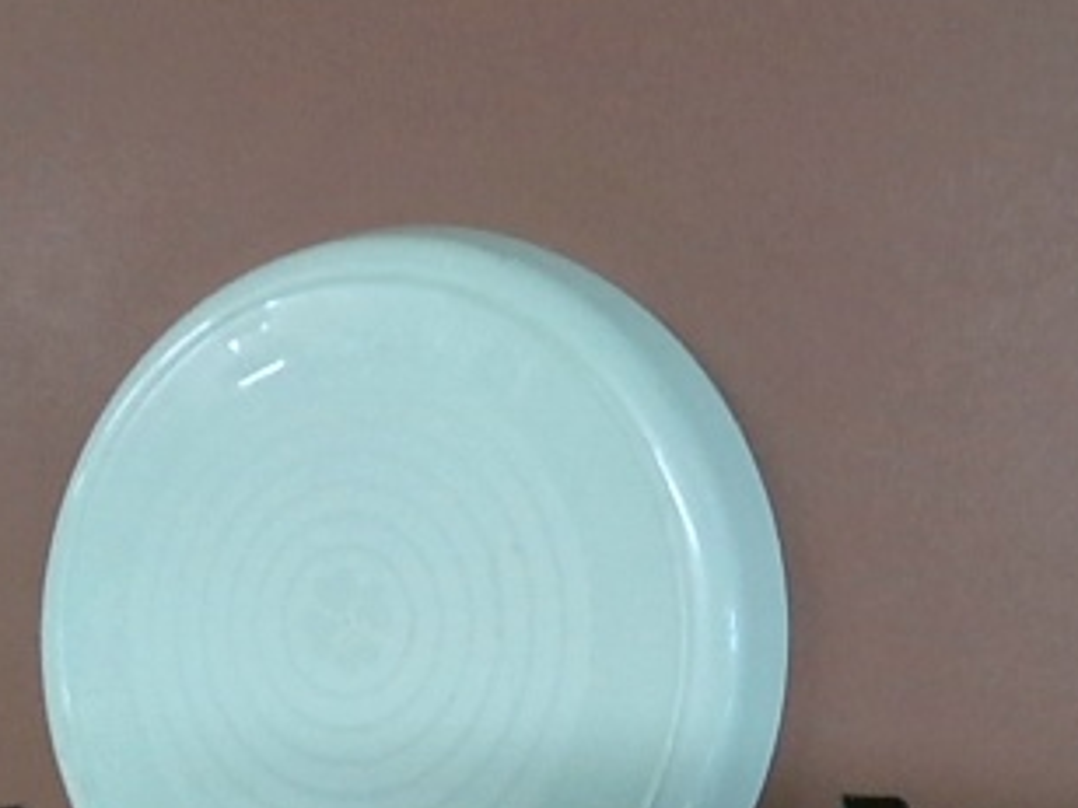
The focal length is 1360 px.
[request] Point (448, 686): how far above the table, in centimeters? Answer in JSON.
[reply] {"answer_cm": 2.5}
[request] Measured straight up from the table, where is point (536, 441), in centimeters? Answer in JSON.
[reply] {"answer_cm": 2.8}
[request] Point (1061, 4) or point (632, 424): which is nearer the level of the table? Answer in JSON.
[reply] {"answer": "point (1061, 4)"}
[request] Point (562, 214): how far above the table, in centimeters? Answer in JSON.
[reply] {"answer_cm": 0.0}
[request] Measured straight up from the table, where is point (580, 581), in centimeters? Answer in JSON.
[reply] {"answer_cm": 2.6}
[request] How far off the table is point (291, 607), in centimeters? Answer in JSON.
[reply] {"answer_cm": 2.3}
